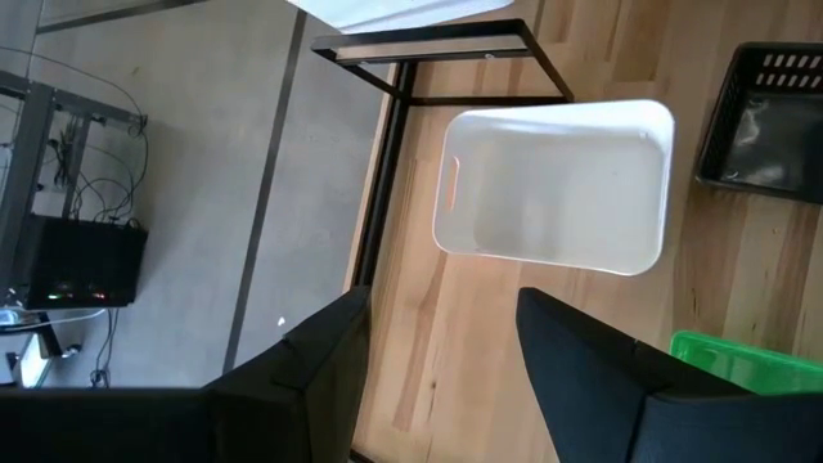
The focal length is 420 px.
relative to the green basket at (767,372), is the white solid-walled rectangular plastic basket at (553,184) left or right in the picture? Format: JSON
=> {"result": "left"}
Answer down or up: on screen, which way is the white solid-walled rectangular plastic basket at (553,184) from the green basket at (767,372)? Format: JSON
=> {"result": "up"}
